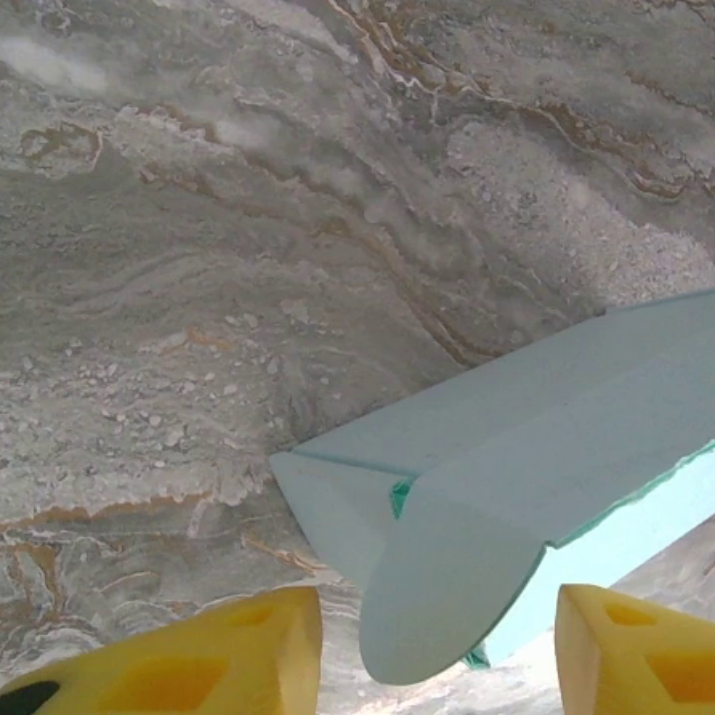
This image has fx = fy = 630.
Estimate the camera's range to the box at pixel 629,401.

around 126 mm

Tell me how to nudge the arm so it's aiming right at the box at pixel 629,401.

right 39 mm / up 14 mm

